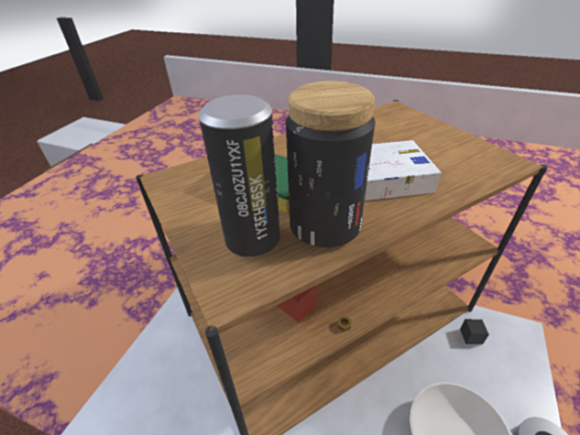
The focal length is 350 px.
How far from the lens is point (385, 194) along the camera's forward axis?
14.78 inches

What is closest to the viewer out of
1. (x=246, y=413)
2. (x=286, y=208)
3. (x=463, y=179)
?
(x=286, y=208)

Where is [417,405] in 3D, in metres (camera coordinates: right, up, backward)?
(0.173, -0.255, -0.469)

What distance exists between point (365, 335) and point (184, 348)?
298 mm

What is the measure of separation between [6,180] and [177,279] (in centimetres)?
227.4

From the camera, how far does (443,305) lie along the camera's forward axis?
0.608m

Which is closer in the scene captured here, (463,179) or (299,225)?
(299,225)

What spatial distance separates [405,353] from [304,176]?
0.410m

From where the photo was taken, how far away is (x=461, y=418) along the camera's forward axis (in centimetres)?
47.2

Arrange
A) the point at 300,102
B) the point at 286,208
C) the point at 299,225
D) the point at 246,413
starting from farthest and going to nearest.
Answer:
the point at 246,413
the point at 286,208
the point at 299,225
the point at 300,102

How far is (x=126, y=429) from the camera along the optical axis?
0.478m

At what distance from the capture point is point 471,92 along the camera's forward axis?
1027 mm

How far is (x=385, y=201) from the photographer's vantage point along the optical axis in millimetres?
375

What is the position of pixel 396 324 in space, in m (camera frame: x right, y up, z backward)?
(0.179, -0.180, -0.581)

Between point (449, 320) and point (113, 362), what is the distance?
1.831 feet

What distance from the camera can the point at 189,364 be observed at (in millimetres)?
547

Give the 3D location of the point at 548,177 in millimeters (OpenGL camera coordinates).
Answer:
(683, 107, -912)

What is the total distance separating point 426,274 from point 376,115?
253 mm

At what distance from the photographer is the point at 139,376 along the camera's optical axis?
53.4 cm

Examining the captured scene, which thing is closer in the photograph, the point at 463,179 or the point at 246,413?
the point at 463,179

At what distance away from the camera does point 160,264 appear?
714 mm

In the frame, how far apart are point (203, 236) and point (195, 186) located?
0.091 metres
